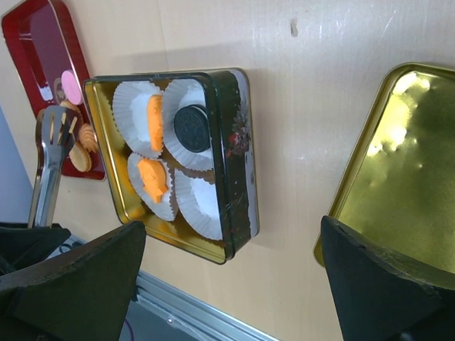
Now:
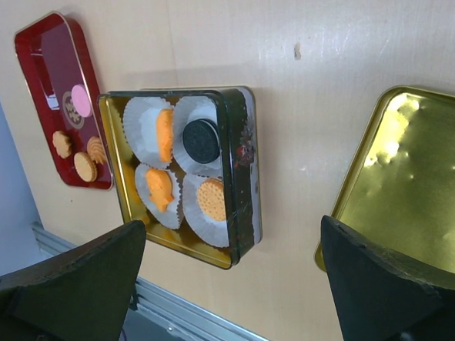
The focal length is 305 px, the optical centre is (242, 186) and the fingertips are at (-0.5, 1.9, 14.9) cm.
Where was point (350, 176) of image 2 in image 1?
[352, 166]
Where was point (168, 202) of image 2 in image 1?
[162, 192]
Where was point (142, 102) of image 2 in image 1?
[131, 88]
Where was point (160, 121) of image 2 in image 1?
[150, 107]
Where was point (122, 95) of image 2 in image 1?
[109, 80]
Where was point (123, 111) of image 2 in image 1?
[112, 98]
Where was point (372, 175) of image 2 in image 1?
[376, 165]
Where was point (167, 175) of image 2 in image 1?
[160, 164]
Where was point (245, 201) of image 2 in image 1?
[240, 192]
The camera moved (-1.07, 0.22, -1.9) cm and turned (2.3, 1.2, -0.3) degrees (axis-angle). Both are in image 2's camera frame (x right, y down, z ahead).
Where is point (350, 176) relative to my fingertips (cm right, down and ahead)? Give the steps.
Match in image 1: (352, 166)
Lens distortion: small
Without the rotation = (352, 166) rotated by (-2.3, -1.2, 0.3) degrees = (345, 179)
Shift in x = 345 - 350 = -5 px, too small to triangulate
Depth by eye ≈ 24.9 cm
Right of the camera = (x - centre x) × depth / focal length = (350 - 242) × 24.9 / 305 = 8.8 cm
Down from the camera = (y - centre y) × depth / focal length = (176 - 186) × 24.9 / 305 = -0.8 cm
Offset = (right, down, depth) - fingertips = (8.8, -0.8, 24.9) - (-0.5, 1.9, 14.9) = (9.3, -2.7, 10.0) cm
Between the fingers? no
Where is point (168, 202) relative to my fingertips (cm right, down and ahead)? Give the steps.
Match in image 1: (162, 192)
Lens distortion: small
Without the rotation = (162, 192) rotated by (-2.3, -1.2, 0.3) degrees = (155, 204)
Shift in x = 155 - 168 = -13 px
Pixels from centre = 155 - 242 = -87 px
Depth = (focal length × move right - pixels from centre × move ahead) / shift = (305 × (-1.07) - (-87) × (-1.9)) / (-13) = (-326.35 - 165.3) / (-13) = -491.65 / (-13) = 37.8 cm
Right of the camera = (x - centre x) × depth / focal length = (168 - 242) × 37.8 / 305 = -9.2 cm
Down from the camera = (y - centre y) × depth / focal length = (202 - 186) × 37.8 / 305 = 2.0 cm
Offset = (right, down, depth) - fingertips = (-9.2, 2.0, 37.8) - (-0.5, 1.9, 14.9) = (-8.7, 0.1, 22.9) cm
Between the fingers? no
